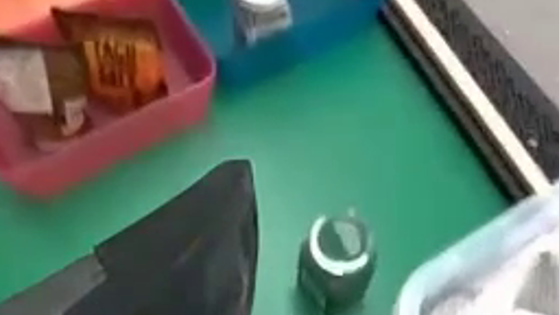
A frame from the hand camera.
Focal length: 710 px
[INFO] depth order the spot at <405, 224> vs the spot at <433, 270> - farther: The spot at <405, 224>
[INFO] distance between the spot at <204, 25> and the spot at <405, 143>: 0.22 m
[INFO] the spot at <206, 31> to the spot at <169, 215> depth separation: 0.58 m
